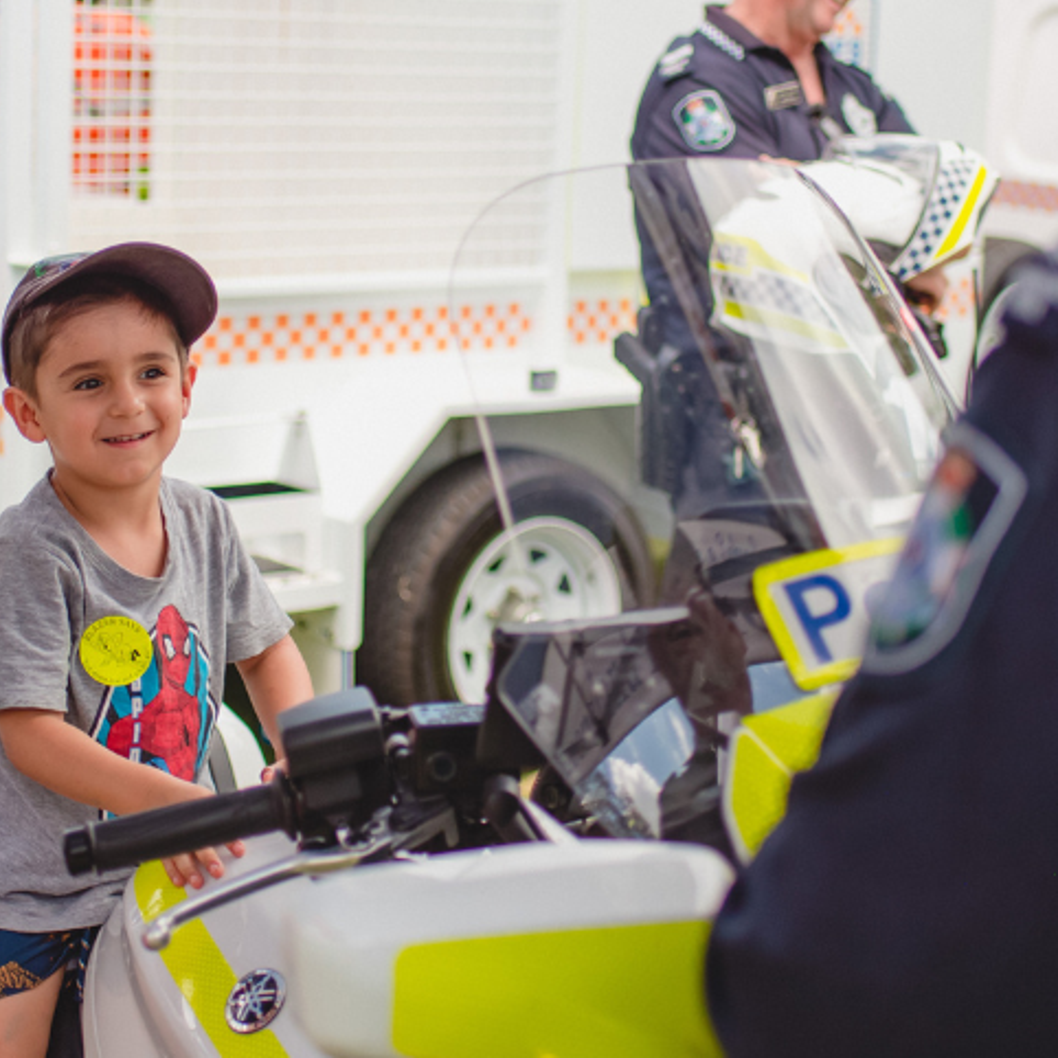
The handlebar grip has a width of 0.03 meters.
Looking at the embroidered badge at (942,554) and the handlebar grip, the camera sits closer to the embroidered badge.
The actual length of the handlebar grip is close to 0.13 meters.
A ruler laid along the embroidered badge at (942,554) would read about 0.11 meters.
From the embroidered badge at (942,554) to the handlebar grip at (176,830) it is 0.54 meters.
